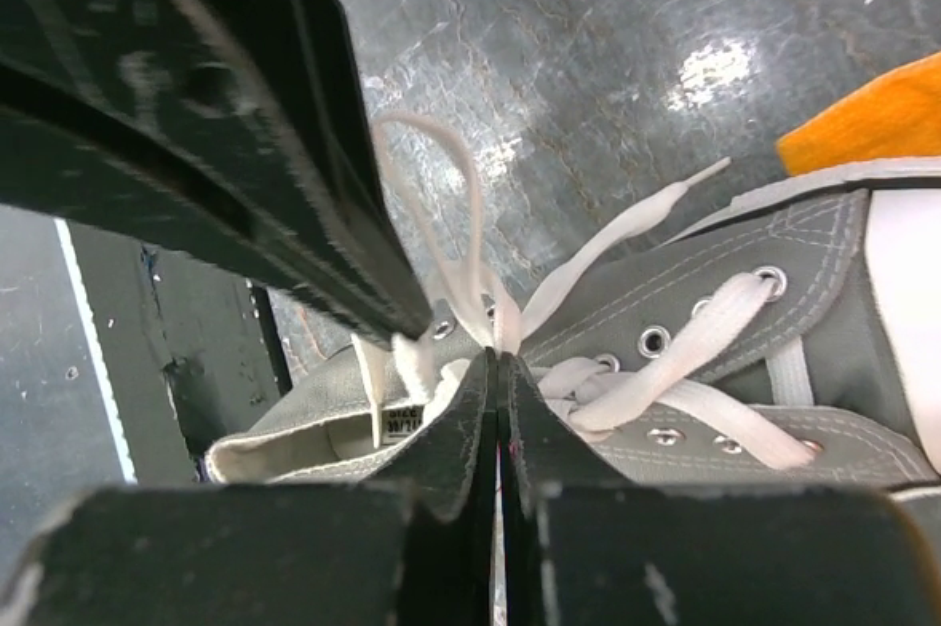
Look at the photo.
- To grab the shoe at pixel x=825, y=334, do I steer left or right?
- Right
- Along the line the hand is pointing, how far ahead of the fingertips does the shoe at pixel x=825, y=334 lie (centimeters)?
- Around 0.6 cm
